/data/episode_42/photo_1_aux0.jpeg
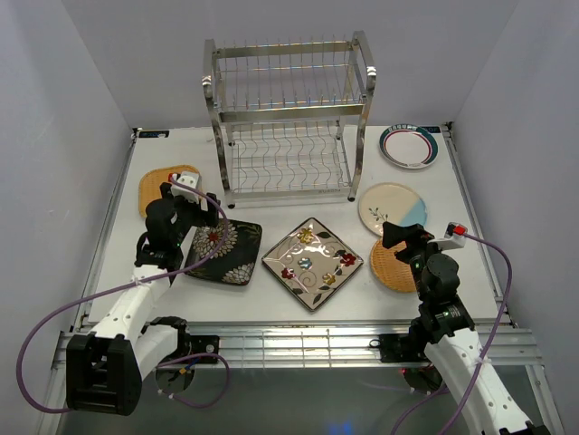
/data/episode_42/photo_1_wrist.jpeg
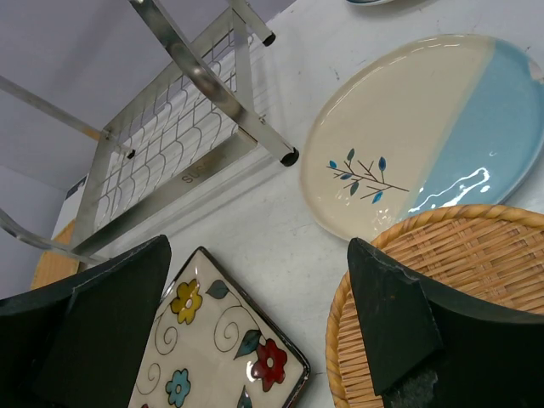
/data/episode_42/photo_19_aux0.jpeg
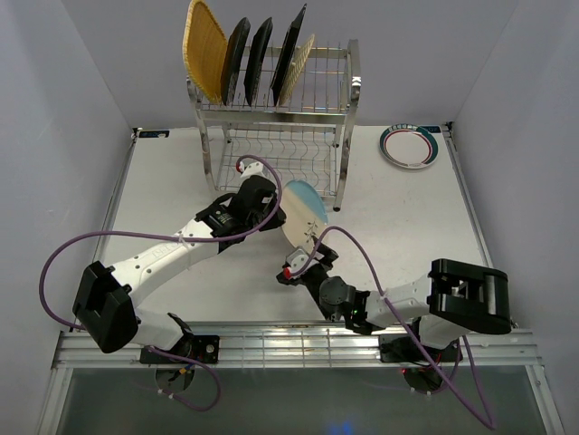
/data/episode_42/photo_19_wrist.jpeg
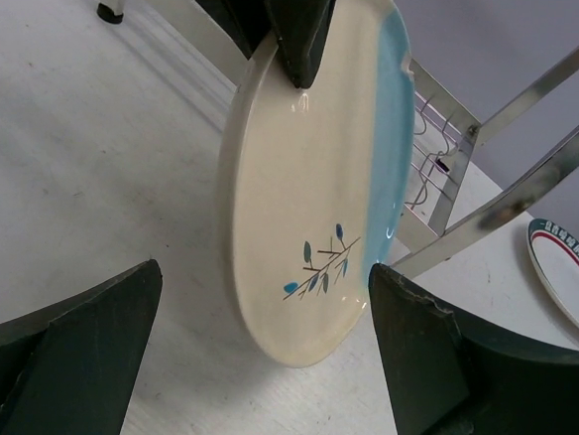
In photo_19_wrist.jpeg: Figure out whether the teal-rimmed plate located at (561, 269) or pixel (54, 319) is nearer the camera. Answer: pixel (54, 319)
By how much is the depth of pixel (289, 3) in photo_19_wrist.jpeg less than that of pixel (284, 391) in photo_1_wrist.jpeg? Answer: 140 mm
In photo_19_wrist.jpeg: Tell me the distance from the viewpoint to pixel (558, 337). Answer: approx. 481 mm
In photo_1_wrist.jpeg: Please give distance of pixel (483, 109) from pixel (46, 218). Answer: approx. 1016 mm
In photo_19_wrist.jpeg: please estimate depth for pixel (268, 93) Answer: approx. 147 mm
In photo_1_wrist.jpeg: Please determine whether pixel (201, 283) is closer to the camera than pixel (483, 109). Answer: nope
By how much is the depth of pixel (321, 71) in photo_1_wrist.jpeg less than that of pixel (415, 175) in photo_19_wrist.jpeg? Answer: 105 mm
